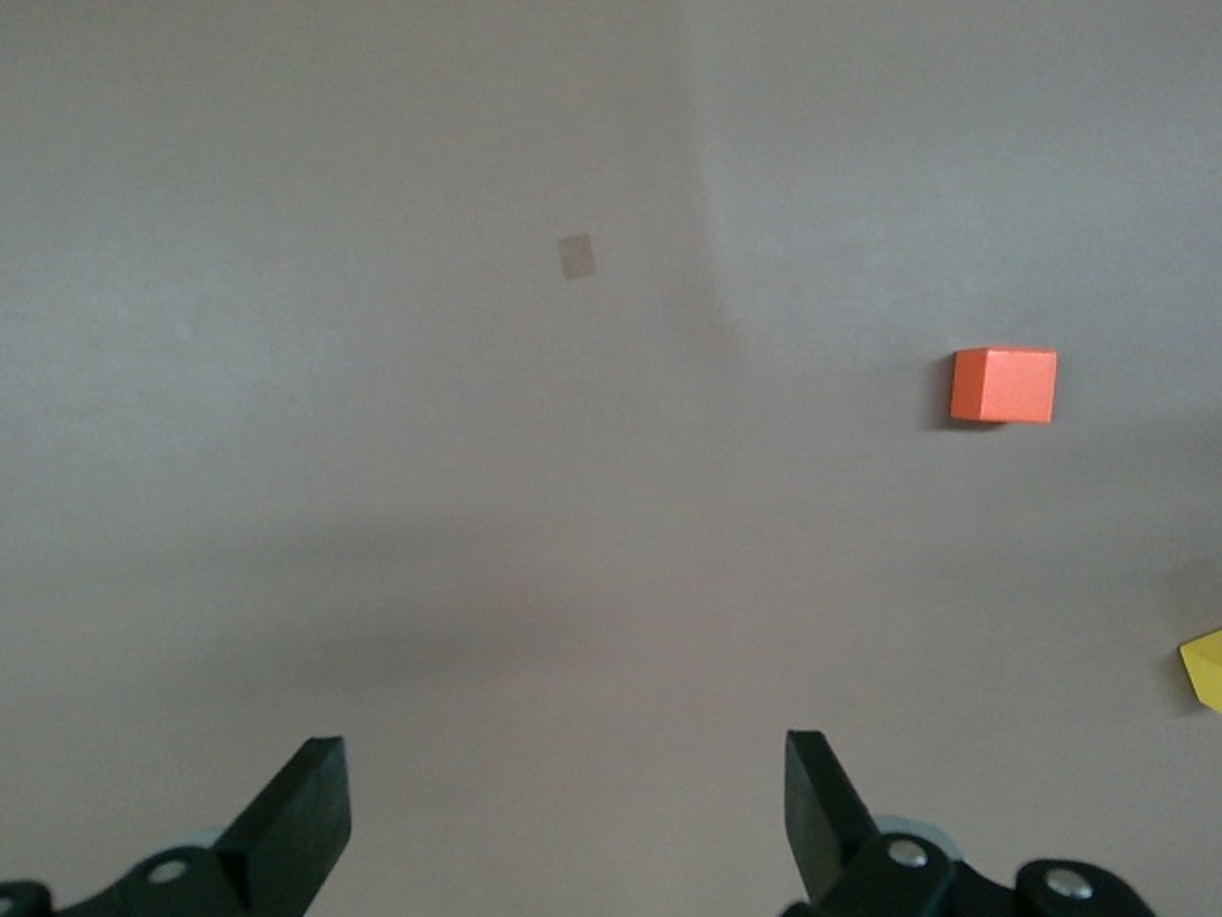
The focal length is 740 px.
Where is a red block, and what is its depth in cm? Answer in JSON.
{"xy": [1003, 383], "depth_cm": 49.4}
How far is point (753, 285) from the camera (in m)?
0.53
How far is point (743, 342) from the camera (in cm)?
53.8
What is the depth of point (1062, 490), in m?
0.55
